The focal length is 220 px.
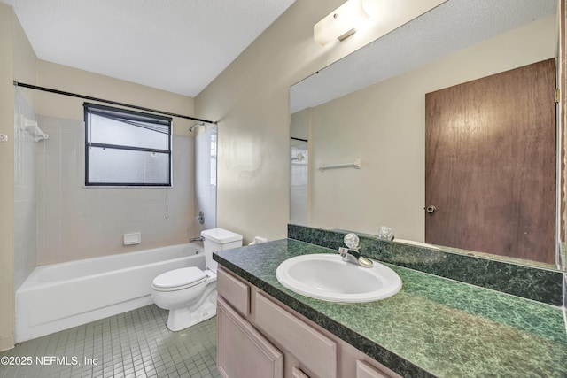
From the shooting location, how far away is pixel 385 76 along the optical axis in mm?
1113

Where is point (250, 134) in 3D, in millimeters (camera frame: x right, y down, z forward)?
(-309, -511, 2094)

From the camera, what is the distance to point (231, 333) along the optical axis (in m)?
1.12

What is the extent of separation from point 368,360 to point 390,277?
1.20ft

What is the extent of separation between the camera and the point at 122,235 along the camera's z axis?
110 inches

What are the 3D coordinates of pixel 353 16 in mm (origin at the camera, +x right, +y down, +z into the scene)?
(360, -895, 1166)

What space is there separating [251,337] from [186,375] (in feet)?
2.69

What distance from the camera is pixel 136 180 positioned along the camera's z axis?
293 cm

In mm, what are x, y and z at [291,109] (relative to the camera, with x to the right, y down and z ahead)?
(55, -578, 1630)

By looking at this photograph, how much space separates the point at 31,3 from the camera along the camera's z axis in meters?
1.62

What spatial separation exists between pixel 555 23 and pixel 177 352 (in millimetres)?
2469

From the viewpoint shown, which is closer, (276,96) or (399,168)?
(399,168)

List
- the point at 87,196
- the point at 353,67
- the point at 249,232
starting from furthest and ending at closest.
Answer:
the point at 87,196, the point at 249,232, the point at 353,67

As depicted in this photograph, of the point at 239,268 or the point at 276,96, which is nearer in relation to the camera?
the point at 239,268

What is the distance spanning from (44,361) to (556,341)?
2.56 metres

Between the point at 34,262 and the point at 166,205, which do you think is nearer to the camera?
the point at 34,262

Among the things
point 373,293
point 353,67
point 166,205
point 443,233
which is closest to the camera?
point 373,293

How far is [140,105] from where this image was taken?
290cm

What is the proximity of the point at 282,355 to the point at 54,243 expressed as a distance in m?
2.89

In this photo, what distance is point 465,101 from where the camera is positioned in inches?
33.7

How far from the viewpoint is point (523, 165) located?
28.9 inches

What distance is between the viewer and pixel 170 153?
317 centimetres

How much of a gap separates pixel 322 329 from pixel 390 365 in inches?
8.6
